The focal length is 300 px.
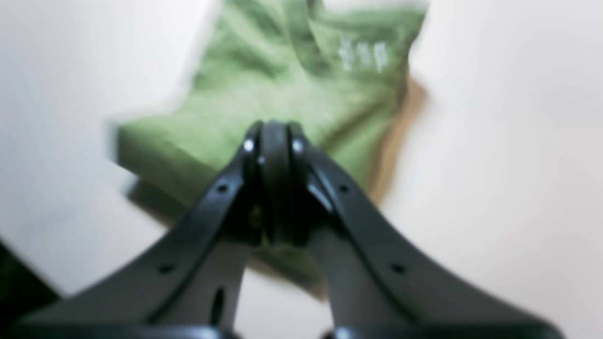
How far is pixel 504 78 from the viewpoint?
276mm

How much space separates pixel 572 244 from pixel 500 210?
0.049 meters

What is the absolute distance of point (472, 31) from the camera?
0.973ft

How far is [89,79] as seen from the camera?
0.934ft

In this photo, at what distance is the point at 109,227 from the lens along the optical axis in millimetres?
228

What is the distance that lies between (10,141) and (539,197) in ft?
1.467

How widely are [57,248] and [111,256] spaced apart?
0.151 ft

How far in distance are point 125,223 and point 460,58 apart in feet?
1.067

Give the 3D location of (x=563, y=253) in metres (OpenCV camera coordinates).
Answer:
(0.180, 0.058, 0.215)

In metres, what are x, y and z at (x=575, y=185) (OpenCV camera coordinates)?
(0.205, 0.012, 0.234)

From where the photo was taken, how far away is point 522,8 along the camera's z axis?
305 mm

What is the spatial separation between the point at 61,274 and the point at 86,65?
203 millimetres

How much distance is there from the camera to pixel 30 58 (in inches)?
11.71

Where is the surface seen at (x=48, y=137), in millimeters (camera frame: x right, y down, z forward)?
(-231, -30, 260)

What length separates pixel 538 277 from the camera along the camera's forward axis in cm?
20.9

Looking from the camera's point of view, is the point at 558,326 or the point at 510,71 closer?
the point at 558,326

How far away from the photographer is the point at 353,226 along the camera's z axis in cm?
7.0

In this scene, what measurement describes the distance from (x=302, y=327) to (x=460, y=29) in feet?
0.992

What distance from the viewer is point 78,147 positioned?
25.6 cm
